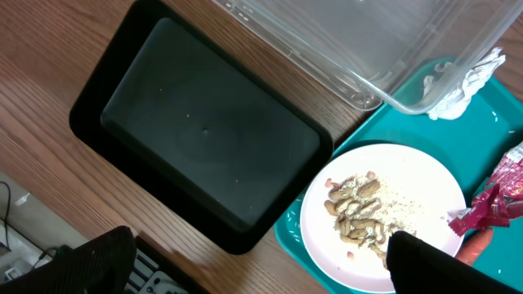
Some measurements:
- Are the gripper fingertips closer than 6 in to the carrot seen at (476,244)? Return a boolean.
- false
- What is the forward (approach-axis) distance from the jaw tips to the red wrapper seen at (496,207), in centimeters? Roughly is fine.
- 16 cm
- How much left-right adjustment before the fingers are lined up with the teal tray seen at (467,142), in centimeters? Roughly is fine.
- right by 24 cm
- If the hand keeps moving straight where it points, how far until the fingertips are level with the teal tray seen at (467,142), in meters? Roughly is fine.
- 0.21 m
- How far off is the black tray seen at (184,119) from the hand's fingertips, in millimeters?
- 268 mm
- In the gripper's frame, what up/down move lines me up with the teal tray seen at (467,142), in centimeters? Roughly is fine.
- down by 6 cm
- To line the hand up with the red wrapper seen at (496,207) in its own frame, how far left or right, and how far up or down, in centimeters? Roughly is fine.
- right by 26 cm, down by 12 cm
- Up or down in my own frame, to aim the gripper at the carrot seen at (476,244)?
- down
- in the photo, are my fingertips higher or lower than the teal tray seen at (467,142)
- lower
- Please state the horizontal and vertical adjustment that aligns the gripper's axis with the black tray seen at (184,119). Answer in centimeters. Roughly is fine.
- left by 10 cm, down by 4 cm
